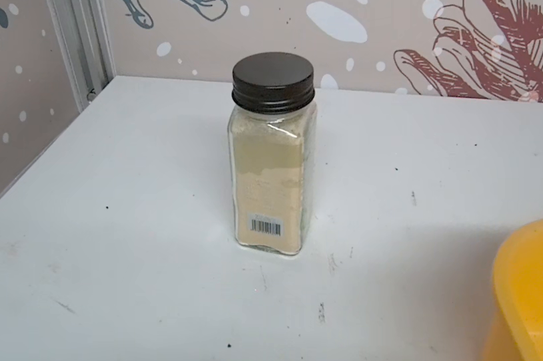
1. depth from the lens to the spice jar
approx. 21.3 centimeters
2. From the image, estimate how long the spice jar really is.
approx. 10.6 centimeters
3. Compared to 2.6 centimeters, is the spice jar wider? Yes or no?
yes
